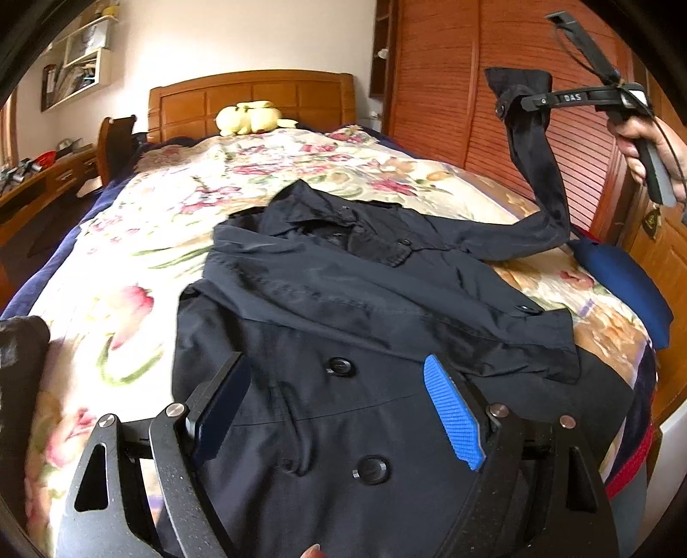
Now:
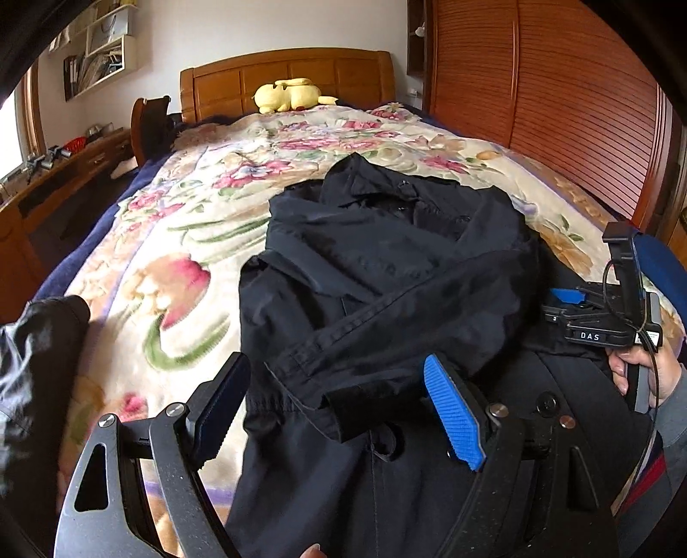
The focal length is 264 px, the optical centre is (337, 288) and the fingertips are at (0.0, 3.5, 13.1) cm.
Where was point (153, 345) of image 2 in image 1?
[103, 365]
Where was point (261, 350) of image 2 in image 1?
[188, 370]
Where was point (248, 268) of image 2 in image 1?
[185, 296]
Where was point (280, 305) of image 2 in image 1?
[208, 330]
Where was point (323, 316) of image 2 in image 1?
[245, 339]
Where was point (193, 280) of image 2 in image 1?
[139, 305]
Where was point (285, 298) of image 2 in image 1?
[212, 324]
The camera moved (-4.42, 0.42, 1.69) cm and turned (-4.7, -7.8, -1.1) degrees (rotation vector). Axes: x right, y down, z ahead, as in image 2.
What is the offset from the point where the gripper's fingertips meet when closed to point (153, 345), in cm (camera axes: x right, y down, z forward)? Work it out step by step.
Match in image 1: (103, 365)
Lens distortion: too large to triangulate
Depth ≈ 23.1 cm
Right of the camera ≈ -19.9 cm
Down from the camera ≈ 6.2 cm
Offset = (right, down, depth) − fingertips = (-19.9, 6.2, 23.1) − (0.0, 3.5, 13.1) = (-19.9, 2.7, 10.0) cm
Between the fingers? no
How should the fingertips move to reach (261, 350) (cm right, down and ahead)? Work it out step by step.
Match in image 1: (188, 370)
Lens distortion: too large to triangulate
Depth ≈ 21.1 cm
Right of the camera ≈ -6.4 cm
Down from the camera ≈ 5.1 cm
Offset = (right, down, depth) − fingertips = (-6.4, 5.1, 21.1) − (0.0, 3.5, 13.1) = (-6.4, 1.6, 8.0) cm
Between the fingers? no
